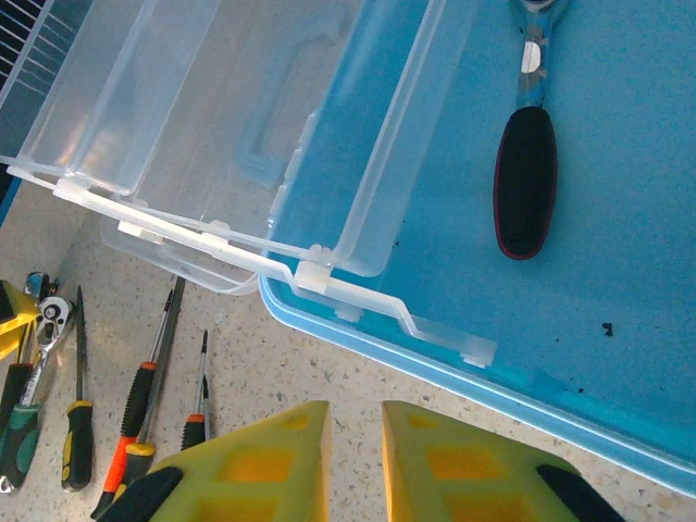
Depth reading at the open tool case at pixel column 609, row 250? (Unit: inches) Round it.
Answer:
6 inches
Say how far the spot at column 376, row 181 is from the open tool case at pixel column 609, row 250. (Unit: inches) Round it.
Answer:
4 inches
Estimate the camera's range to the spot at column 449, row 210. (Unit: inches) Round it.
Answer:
8 inches
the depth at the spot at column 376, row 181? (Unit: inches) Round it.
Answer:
4 inches
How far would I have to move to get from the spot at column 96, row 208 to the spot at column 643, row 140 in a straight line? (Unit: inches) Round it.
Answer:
8 inches
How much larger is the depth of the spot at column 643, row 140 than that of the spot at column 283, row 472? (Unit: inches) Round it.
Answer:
4 inches
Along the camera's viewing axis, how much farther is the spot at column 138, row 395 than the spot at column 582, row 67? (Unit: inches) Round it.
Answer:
3 inches
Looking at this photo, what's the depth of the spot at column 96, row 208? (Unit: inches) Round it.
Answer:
5 inches
